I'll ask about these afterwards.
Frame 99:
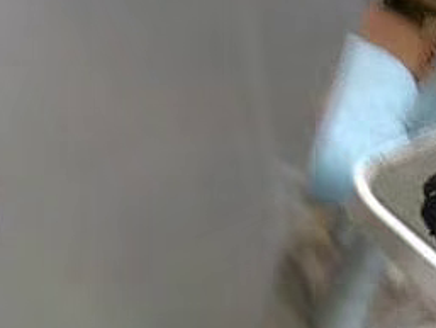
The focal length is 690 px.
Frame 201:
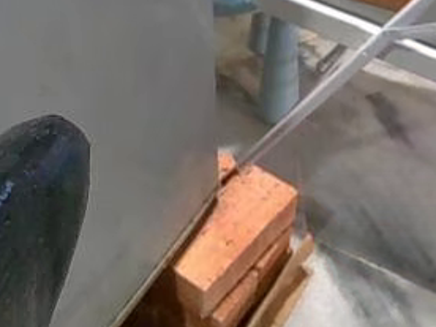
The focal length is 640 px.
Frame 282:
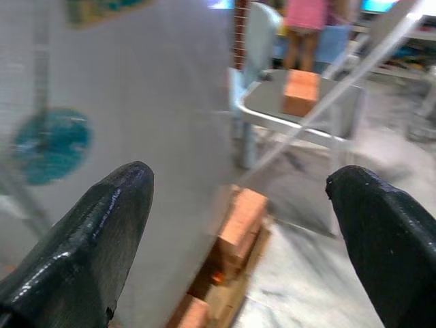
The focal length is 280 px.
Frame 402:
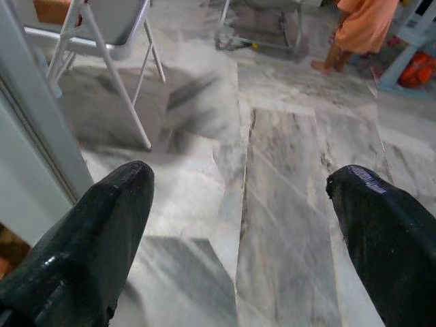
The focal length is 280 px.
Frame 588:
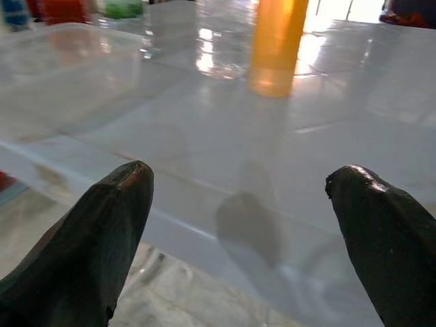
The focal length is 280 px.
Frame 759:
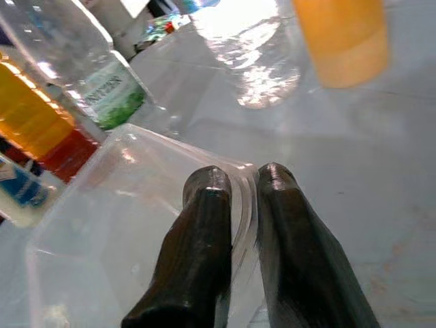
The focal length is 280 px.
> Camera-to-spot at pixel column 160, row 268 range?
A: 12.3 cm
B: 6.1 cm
B: 6.1 cm
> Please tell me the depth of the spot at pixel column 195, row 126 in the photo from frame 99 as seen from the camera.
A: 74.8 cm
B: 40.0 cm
B: 40.0 cm
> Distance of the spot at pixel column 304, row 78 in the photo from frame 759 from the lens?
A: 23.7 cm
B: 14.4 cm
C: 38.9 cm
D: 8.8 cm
A: 23.7 cm
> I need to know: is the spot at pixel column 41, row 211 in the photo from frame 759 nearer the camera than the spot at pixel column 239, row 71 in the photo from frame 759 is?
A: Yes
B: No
B: No
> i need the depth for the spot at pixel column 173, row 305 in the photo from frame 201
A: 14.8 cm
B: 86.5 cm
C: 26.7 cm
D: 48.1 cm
B: 86.5 cm
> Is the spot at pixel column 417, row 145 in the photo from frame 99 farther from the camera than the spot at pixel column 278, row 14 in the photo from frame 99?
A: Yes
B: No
A: Yes
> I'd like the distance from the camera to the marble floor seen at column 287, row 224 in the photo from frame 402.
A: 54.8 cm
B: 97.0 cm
B: 97.0 cm
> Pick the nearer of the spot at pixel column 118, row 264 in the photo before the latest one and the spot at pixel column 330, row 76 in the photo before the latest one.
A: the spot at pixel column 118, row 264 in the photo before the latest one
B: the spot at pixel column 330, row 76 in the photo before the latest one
A: the spot at pixel column 118, row 264 in the photo before the latest one
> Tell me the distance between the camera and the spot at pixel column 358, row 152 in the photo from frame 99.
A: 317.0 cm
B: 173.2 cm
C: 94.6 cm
C: 94.6 cm
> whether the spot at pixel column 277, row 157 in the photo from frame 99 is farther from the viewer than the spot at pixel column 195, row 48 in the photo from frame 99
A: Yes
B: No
A: Yes
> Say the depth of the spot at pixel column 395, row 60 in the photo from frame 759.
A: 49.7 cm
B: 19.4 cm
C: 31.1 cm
B: 19.4 cm
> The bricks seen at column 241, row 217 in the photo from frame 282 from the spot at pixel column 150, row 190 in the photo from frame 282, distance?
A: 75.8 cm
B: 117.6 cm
A: 75.8 cm
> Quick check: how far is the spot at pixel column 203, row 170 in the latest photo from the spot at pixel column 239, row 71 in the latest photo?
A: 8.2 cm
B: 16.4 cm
B: 16.4 cm
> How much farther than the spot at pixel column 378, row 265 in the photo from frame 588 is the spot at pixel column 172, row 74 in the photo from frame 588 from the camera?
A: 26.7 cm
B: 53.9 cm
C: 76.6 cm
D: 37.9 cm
A: 26.7 cm
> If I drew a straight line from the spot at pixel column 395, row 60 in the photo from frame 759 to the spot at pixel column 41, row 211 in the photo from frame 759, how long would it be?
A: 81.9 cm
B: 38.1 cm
B: 38.1 cm
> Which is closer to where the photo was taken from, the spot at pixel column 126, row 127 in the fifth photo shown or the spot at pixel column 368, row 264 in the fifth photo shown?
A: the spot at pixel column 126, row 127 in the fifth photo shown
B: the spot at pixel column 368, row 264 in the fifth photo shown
B: the spot at pixel column 368, row 264 in the fifth photo shown
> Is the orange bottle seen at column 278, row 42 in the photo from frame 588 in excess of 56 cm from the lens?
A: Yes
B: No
B: No
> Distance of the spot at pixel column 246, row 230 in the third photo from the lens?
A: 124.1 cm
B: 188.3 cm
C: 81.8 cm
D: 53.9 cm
C: 81.8 cm
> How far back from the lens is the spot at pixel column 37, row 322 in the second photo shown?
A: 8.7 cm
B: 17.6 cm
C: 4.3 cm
A: 8.7 cm
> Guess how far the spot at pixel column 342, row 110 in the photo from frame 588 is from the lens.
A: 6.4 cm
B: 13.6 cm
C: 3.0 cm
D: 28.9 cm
D: 28.9 cm
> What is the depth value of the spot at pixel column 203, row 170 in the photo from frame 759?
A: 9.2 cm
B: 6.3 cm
A: 9.2 cm
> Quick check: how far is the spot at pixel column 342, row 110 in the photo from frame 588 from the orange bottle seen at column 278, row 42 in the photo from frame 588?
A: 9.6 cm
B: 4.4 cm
A: 9.6 cm
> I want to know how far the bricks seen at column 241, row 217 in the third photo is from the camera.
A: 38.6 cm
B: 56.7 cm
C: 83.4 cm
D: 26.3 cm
C: 83.4 cm
